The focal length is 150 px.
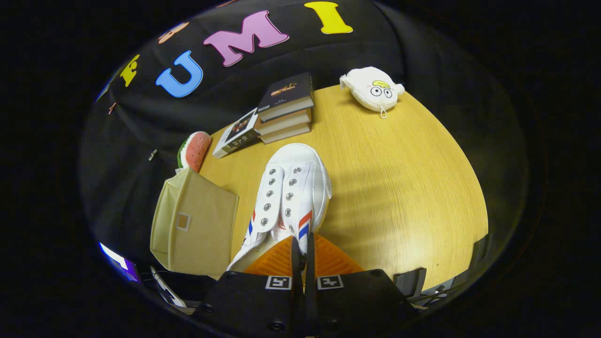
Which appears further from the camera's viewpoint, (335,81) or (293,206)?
(335,81)

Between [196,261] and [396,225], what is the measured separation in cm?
39.1

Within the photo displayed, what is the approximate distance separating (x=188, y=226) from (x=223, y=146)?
0.38 metres

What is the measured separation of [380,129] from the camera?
1.092 ft

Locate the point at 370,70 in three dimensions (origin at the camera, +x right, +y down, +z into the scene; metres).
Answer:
(0.187, -0.346, 0.312)

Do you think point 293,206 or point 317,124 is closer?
point 293,206

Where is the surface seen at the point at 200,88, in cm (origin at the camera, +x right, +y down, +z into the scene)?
(-56.5, -54.1, 55.4)

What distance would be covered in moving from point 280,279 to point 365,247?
0.679ft

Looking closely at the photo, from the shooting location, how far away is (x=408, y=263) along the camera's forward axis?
0.548ft

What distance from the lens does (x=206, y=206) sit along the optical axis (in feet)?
0.95

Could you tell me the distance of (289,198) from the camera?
0.15 m

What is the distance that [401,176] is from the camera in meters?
0.25

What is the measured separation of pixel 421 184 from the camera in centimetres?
22.7

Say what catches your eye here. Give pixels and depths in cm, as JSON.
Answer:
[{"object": "wooden table", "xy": [398, 188], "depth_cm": 24.6}, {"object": "watermelon-slice plush", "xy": [195, 150], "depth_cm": 58.5}, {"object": "beige fabric storage box", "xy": [195, 230], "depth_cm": 24.0}, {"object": "white canvas shoe", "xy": [293, 188], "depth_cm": 15.4}]

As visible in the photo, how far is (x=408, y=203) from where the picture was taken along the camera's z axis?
0.732ft

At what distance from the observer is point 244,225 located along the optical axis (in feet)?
1.15

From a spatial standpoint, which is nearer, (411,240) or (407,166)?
(411,240)

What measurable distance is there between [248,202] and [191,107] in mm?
792
